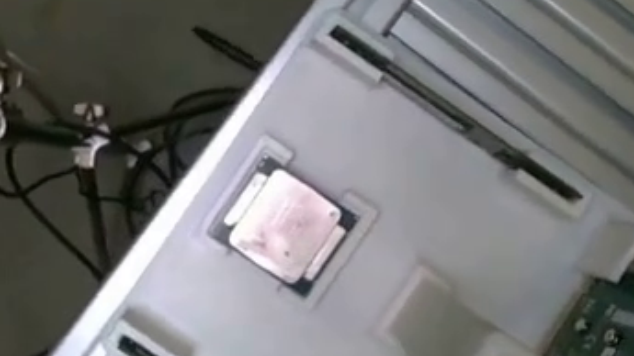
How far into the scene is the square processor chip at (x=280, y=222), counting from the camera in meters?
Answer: 0.331 m
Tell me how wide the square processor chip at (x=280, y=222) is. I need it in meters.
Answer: 0.050 m
